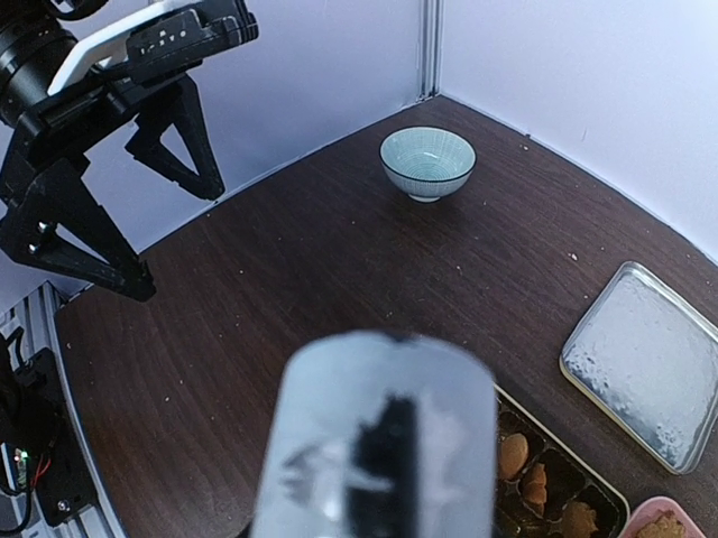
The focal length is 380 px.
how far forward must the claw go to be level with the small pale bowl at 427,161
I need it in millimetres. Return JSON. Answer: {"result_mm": 419}
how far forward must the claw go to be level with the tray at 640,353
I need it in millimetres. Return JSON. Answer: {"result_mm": 185}
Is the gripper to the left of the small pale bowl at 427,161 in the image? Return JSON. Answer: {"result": true}
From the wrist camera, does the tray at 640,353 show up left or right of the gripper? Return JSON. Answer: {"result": "right"}
